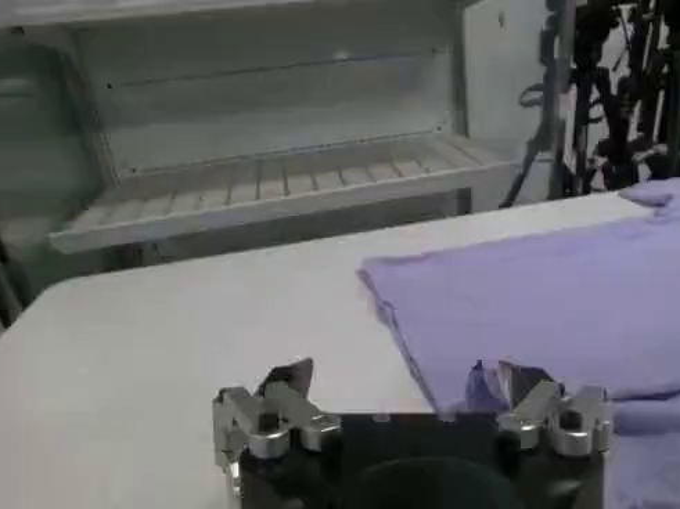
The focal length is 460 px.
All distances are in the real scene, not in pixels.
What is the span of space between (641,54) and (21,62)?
1.194 m

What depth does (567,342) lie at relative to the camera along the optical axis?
0.990 ft

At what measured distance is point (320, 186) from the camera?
0.943 metres

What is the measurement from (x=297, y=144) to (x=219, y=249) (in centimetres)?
34.9

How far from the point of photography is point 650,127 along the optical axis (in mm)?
1059

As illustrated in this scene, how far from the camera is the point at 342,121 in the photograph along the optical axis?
3.940ft

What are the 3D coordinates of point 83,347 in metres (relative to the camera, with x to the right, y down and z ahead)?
(-0.204, 0.075, 0.381)

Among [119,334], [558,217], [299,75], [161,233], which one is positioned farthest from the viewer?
[299,75]

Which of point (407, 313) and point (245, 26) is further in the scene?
point (245, 26)

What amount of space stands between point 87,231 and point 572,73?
42.76 inches

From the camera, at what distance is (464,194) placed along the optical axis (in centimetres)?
129.3

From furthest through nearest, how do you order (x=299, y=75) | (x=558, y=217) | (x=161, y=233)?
(x=299, y=75) → (x=161, y=233) → (x=558, y=217)

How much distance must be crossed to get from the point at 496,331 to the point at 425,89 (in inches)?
39.52

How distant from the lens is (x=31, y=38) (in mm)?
942

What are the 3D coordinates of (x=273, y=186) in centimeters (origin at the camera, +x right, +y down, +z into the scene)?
(-13.7, -14.4, 98.1)

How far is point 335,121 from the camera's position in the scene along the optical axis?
1199 millimetres

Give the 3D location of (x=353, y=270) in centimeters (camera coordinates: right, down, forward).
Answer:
(1.4, 1.5, 44.4)

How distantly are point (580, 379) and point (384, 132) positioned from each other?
3.413ft

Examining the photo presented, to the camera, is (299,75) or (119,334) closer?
(119,334)

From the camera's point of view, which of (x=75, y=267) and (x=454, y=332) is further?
(x=75, y=267)

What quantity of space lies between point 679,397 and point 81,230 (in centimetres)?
92.3

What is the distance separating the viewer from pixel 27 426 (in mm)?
304

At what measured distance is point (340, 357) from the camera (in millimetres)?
325
